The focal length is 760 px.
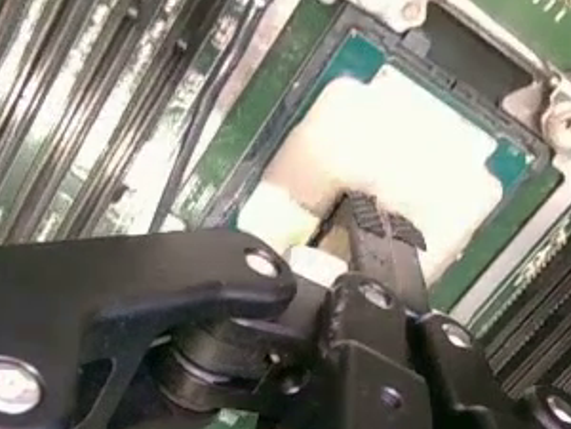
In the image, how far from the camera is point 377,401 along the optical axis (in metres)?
0.088

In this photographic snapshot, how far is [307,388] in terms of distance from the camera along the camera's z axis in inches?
3.81

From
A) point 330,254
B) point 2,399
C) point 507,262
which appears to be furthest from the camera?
point 507,262

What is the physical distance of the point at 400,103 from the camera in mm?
145

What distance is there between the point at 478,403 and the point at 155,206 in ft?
0.264

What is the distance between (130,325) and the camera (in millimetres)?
91

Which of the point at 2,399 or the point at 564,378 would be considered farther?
the point at 564,378

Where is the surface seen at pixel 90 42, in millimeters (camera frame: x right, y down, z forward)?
(-36, -31, 144)

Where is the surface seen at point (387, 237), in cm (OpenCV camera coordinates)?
(2.0, 0.5, 14.5)

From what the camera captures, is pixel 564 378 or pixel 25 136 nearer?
pixel 25 136

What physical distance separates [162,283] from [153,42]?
6.3cm

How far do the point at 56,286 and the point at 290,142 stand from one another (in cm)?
7.1

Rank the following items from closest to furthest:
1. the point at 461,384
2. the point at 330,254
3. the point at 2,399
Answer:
the point at 2,399
the point at 461,384
the point at 330,254

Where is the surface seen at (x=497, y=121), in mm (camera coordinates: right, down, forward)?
(41, -18, 148)

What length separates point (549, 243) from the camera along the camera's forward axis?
16.4 centimetres

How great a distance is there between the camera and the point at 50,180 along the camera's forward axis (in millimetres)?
155

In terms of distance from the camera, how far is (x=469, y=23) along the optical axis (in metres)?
0.143

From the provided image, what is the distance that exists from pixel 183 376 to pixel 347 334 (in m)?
0.024

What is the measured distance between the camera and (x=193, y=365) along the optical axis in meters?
0.106

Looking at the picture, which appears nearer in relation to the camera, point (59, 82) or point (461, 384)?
point (461, 384)

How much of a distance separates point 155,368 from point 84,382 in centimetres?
1.5

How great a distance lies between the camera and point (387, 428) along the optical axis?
0.083 m

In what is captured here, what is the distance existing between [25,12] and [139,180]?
0.037 meters
